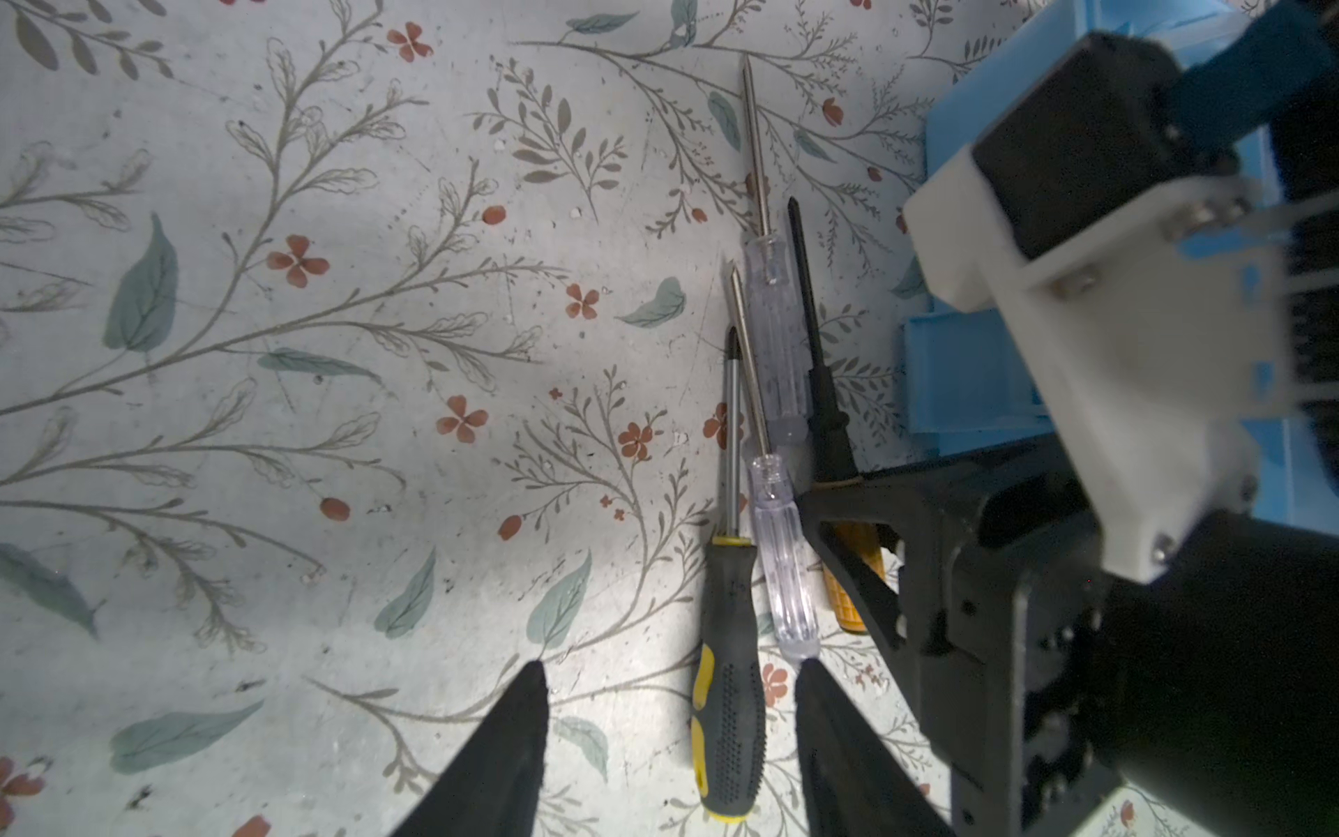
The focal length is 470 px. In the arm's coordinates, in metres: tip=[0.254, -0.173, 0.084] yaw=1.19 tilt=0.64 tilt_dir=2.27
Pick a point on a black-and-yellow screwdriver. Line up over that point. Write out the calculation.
Black-and-yellow screwdriver: at (727, 687)
Going straight down, the gripper lands at: (595, 596)
Gap right in the picture ≈ 0.040 m
Gap up in the picture ≈ -0.026 m
Picture right, in the arm's axes = (cos(yaw), sin(yaw)) = (cos(1.19), sin(1.19)) = (0.372, 0.928)
Picture up, in the arm's axes = (-sin(yaw), cos(yaw)) = (-0.928, 0.372)
Move = gap right · picture right + gap up · picture up = 0.040 · (0.372, 0.928) + (-0.026) · (-0.928, 0.372) = (0.039, 0.027) m
New position = tip + move = (0.254, -0.173) + (0.039, 0.027) = (0.293, -0.146) m
Distance to move = √(0.039² + 0.027²) = 0.047 m
Lined up before moving (within 0.02 m)? 0.047 ≥ 0.02, so no
